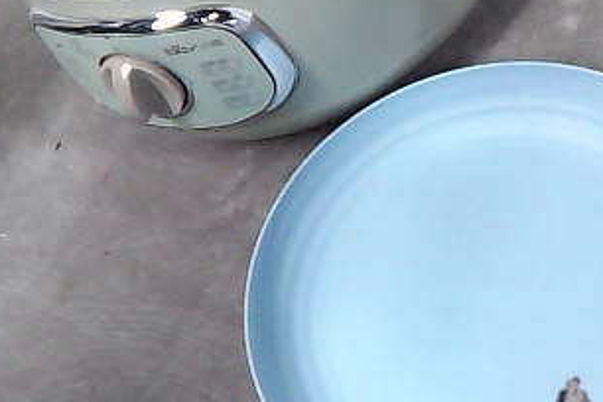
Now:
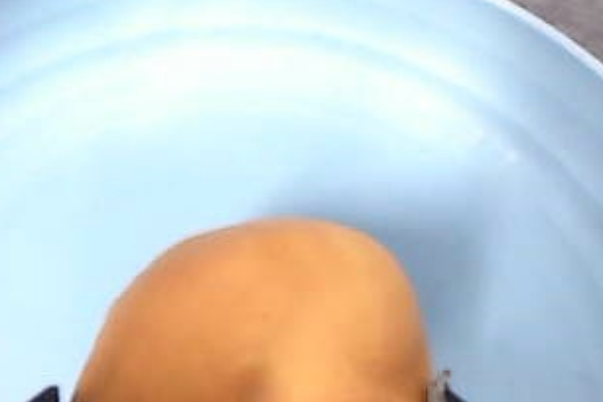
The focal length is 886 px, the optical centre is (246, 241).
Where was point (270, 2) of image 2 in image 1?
[516, 93]
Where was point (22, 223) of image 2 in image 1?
[400, 199]
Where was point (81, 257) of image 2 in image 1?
[426, 212]
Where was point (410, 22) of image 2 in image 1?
[584, 96]
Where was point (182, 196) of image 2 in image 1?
[474, 184]
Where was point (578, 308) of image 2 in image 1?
out of view
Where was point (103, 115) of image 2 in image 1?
[438, 150]
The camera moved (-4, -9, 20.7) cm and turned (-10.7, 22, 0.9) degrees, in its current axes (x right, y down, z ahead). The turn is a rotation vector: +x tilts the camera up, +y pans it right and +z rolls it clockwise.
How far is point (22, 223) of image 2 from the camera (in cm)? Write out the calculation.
Match in image 1: (400, 199)
Lens distortion: small
With the camera's turn undone = (400, 199) rotated by (10.7, -22, -0.9) degrees = (52, 27)
Disparity in y = 27 - 223 = -196 px
Pixels from centre = 27 - 241 = -214 px
Depth = (focal length * move down - pixels from centre * move ahead) / disparity = (886 * (-9) - (-214) * 20.7) / (-196) = (-7974 - (-4429.8)) / (-196) = -3544.2 / (-196) = 18.1 cm
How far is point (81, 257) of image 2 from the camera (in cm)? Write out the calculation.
Match in image 1: (426, 212)
Lens distortion: small
With the camera's turn undone = (426, 212) rotated by (10.7, -22, -0.9) degrees = (79, 41)
Disparity in y = 41 - 257 = -216 px
Pixels from centre = 41 - 241 = -200 px
Depth = (focal length * move down - pixels from centre * move ahead) / disparity = (886 * (-9) - (-200) * 20.7) / (-216) = (-7974 - (-4140)) / (-216) = -3834 / (-216) = 17.8 cm
